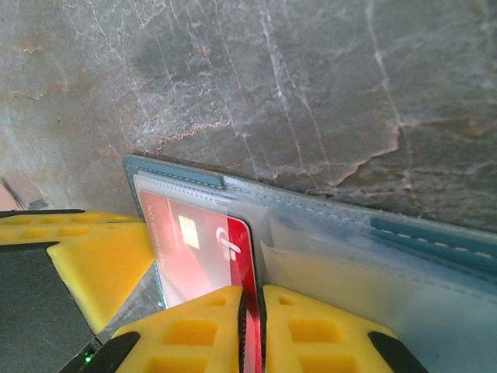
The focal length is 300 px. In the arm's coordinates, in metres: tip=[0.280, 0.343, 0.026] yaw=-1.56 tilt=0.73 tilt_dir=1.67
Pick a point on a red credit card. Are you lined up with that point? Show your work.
Red credit card: pixel (198, 241)
Going straight down, the gripper lands at: (253, 297)
Error right in the image: about -0.027 m
Error up in the image: about 0.007 m
Image right, in the arm's axes = (cos(yaw), sin(yaw)) = (cos(-1.56), sin(-1.56)) = (0.011, -1.000)
Image up, in the arm's axes = (-sin(yaw), cos(yaw)) = (1.000, 0.011)
Move = error right * image right + error up * image up = -0.027 * (0.011, -1.000) + 0.007 * (1.000, 0.011) = (0.007, 0.027) m
New position = tip + move = (0.280, 0.343) + (0.007, 0.027) = (0.287, 0.370) m
Length of the move = sqrt(0.007^2 + 0.027^2) = 0.028 m
Lined up (within 0.02 m)? 0.028 >= 0.02, so no
